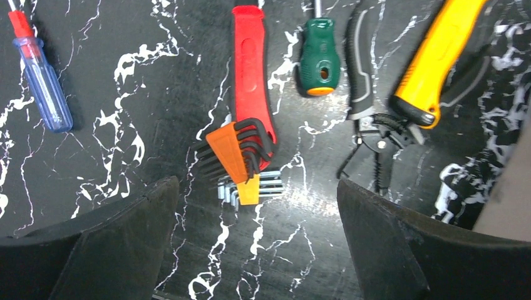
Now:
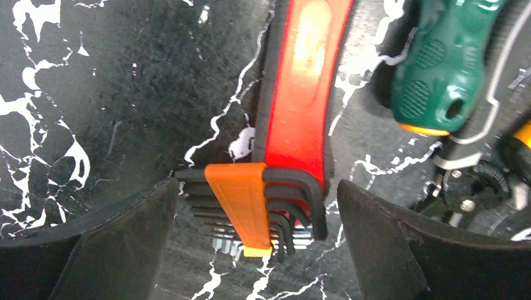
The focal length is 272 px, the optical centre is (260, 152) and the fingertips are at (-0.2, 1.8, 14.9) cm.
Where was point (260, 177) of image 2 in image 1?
[233, 127]
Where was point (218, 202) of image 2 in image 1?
[214, 154]
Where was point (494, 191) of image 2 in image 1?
[398, 133]
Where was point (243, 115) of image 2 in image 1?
[225, 107]
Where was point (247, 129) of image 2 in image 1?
[229, 115]
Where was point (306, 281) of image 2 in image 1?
[292, 228]
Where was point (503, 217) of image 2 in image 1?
[422, 157]
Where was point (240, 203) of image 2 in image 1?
[226, 149]
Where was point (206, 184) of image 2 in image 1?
[207, 144]
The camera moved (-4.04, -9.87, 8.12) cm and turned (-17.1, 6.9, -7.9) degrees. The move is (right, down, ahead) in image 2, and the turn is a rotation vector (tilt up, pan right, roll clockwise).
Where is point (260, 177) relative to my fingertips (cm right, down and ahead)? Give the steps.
Same point in image 1: (233, 127)
Lens distortion: small
Without the rotation = (233, 127) rotated by (17.1, -6.9, 7.9) degrees = (206, 33)
Parallax in y = 33 − 177 = -144 px
Pixels from centre = 33 − 152 = -119 px
Depth = (focal length × move down − pixels from centre × move ahead) / parallax = (272 × (-9.87) − (-119) × 8.12) / (-144) = (-2684.64 − (-966.28)) / (-144) = -1718.36 / (-144) = 11.9 cm
Right of the camera = (x − centre x) × depth / focal length = (260 − 260) × 11.9 / 272 = 0.0 cm
Down from the camera = (y − centre y) × depth / focal length = (177 − 152) × 11.9 / 272 = 1.1 cm
From the fingertips = (right, down, depth) − fingertips = (0.0, 1.1, 11.9) − (-0.2, 1.8, 14.9) = (0.2, -0.7, -3.0) cm
Would the fingertips close on that exact spot? no
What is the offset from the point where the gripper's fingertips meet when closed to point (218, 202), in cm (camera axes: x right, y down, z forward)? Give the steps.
Same point in image 1: (214, 154)
Lens distortion: small
Without the rotation = (214, 154) rotated by (17.1, -6.9, 7.9) degrees = (182, 60)
Parallax in y = 60 − 202 = -142 px
Pixels from centre = 60 − 152 = -92 px
Depth = (focal length × move down − pixels from centre × move ahead) / parallax = (272 × (-9.87) − (-92) × 8.12) / (-142) = (-2684.64 − (-747.04)) / (-142) = -1937.6 / (-142) = 13.6 cm
Right of the camera = (x − centre x) × depth / focal length = (218 − 260) × 13.6 / 272 = -2.1 cm
Down from the camera = (y − centre y) × depth / focal length = (202 − 152) × 13.6 / 272 = 2.5 cm
From the fingertips = (right, down, depth) − fingertips = (-2.1, 2.5, 13.6) − (-0.2, 1.8, 14.9) = (-1.9, 0.7, -1.3) cm
Would the fingertips close on that exact spot? yes
